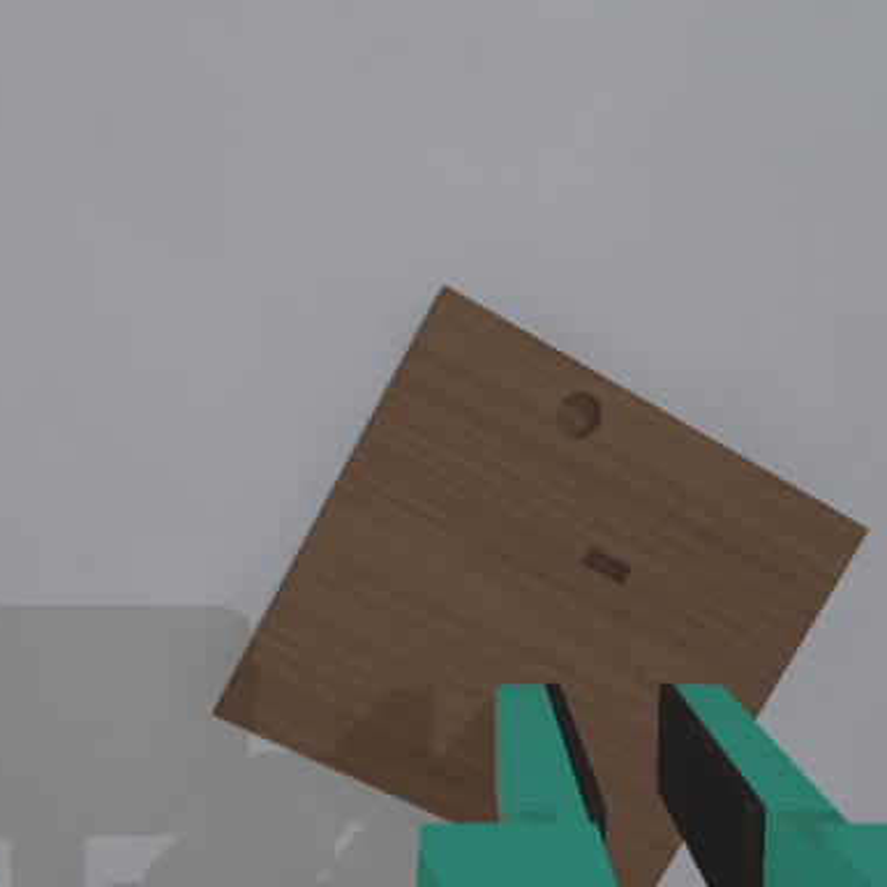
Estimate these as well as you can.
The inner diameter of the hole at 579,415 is 0.011m.
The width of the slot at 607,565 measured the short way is 0.005m.
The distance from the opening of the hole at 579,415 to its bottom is 0.007m.
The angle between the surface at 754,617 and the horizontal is 0°.
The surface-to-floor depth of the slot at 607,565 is 0.008m.
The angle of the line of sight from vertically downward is 9°.
